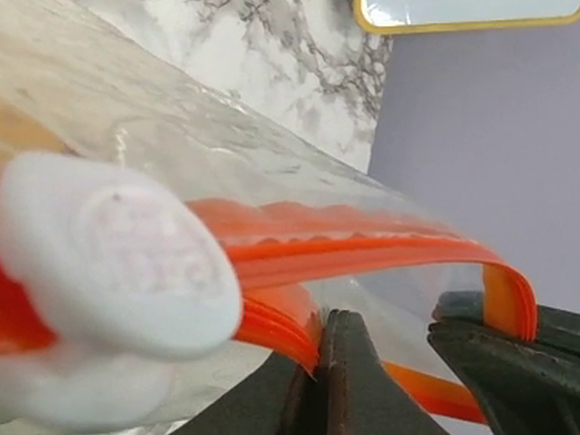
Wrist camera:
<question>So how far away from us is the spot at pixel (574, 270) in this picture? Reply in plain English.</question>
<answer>Roughly 24.5 inches.</answer>
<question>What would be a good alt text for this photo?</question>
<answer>Black gripper fingers hold the orange zip edge of a clear plastic bag with a white slider in the foreground.</answer>
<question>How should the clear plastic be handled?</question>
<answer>Hold it gently by its edge, since the thin plastic could stretch or tear.</answer>
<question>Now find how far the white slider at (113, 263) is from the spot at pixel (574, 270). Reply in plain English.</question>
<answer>They're about 24.4 inches apart.</answer>
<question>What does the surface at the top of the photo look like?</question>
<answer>White marble with grey veins</answer>
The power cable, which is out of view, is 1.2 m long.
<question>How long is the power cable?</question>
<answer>1.2 m</answer>
